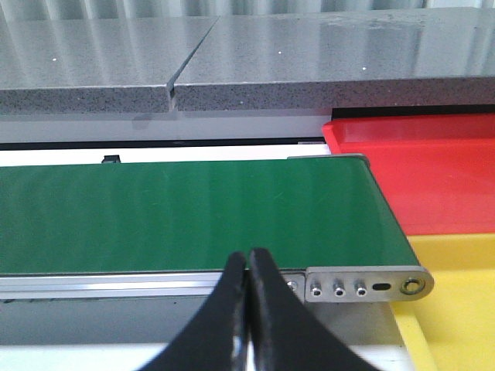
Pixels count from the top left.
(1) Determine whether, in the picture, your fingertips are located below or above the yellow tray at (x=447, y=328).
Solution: Above.
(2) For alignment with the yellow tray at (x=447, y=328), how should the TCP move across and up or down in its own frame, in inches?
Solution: 5.8 inches to the right / 5.3 inches down.
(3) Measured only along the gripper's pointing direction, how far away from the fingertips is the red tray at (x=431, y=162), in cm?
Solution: Approx. 37.4 centimetres.
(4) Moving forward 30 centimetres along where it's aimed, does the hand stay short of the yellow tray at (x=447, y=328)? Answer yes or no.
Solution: No.
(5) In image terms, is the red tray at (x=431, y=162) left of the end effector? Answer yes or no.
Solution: No.
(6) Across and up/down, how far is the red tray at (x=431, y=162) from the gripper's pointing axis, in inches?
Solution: 9.3 inches to the right / 3.4 inches down.
